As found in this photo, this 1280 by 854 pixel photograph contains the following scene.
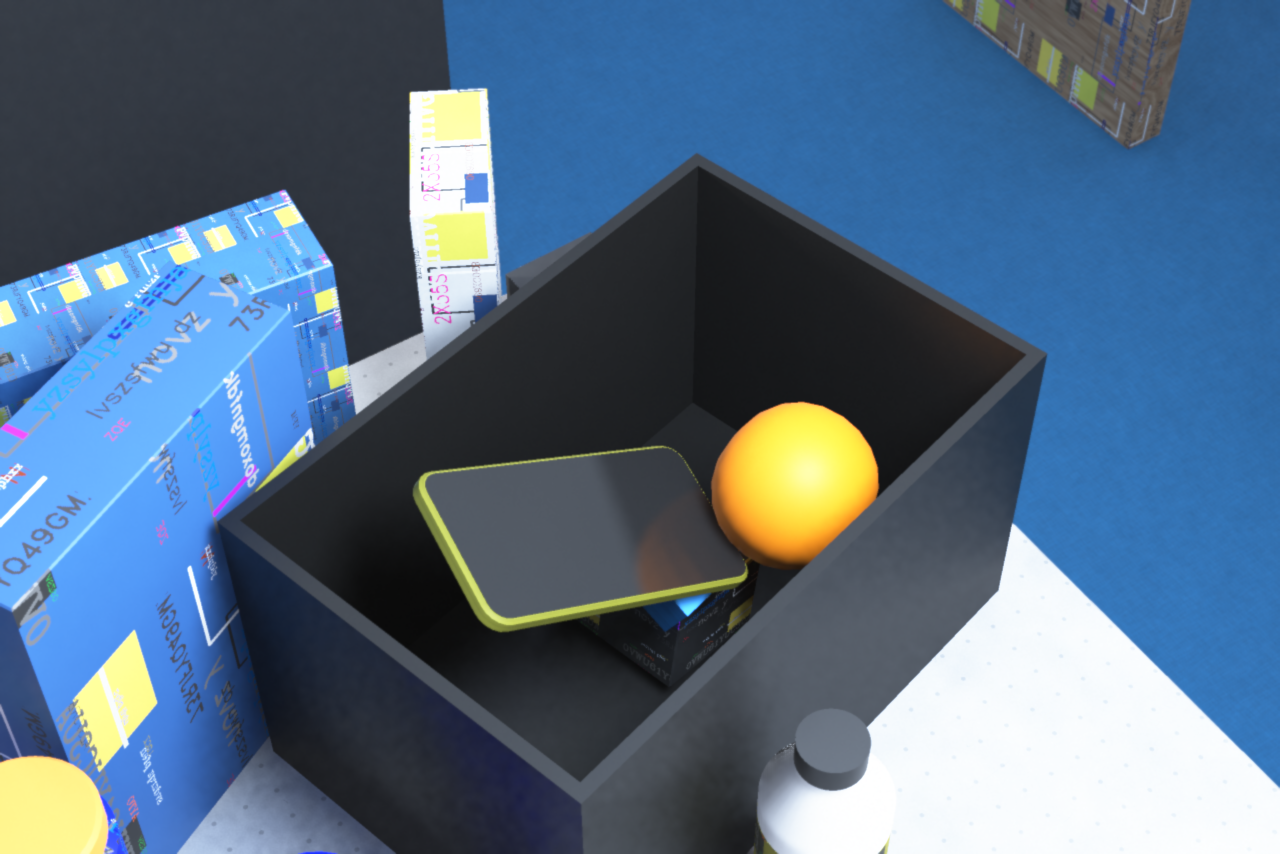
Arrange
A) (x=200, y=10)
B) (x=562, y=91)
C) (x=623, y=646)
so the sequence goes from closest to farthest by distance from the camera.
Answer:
(x=623, y=646) → (x=200, y=10) → (x=562, y=91)

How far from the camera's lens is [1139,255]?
2.545 m

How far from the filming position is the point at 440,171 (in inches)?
38.29

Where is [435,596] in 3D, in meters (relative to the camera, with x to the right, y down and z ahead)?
(-0.098, 0.081, 1.009)

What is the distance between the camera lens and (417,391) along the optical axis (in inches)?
35.61

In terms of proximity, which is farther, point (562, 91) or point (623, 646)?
point (562, 91)

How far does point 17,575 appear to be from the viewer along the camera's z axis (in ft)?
2.505

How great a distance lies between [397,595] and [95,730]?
7.16 inches

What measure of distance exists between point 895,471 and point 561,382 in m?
0.171

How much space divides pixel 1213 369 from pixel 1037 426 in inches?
9.09

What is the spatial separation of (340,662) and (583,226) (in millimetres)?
1768

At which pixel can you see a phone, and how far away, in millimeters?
(577, 535), 884 millimeters

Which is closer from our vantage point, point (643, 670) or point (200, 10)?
point (643, 670)

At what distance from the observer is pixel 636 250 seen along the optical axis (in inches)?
38.94

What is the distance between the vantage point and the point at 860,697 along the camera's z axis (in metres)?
0.954

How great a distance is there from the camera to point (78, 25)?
4.239 feet

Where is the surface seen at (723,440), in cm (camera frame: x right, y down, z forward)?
(4.4, 0.7, 110.0)

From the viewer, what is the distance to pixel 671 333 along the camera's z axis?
1.059 m
